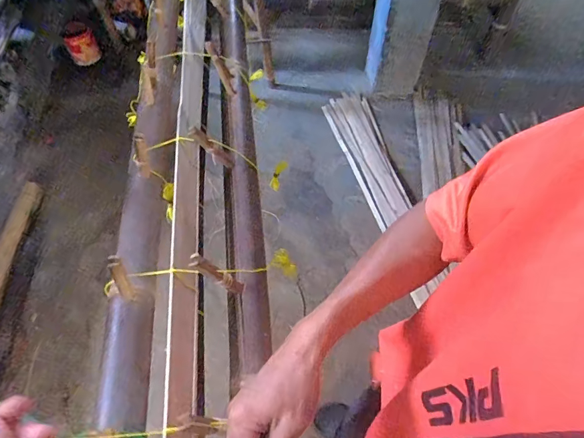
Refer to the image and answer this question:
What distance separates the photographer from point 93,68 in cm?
192.8

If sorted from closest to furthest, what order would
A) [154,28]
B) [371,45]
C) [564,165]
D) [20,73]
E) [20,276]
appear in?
[564,165] → [154,28] → [20,276] → [371,45] → [20,73]

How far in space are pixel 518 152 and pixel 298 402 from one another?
0.262 metres

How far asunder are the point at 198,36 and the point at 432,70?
132.3cm

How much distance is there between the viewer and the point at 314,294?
1.366 metres

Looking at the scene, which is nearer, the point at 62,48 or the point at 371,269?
the point at 371,269

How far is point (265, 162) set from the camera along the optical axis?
171.0cm

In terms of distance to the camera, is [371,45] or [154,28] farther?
[371,45]

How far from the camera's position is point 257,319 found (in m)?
0.441

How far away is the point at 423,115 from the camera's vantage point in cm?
159.7

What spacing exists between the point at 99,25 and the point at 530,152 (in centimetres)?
212.8

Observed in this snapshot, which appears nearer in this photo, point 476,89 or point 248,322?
point 248,322

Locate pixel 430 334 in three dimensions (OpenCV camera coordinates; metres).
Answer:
(0.136, 0.113, 0.376)

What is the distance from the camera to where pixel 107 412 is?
1.315 ft

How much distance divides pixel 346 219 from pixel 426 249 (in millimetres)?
1092

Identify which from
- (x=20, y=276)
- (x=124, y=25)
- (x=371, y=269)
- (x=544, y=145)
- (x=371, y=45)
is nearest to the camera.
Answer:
(x=544, y=145)

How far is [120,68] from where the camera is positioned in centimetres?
202.9

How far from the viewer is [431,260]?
36.9 centimetres

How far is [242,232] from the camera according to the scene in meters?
0.487

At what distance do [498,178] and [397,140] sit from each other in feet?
4.565

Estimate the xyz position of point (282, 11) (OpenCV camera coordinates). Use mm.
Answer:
(-40, -928, 1720)

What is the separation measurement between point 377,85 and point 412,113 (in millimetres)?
319

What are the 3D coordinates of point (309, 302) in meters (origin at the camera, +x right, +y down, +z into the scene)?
(0.060, 0.293, 1.354)
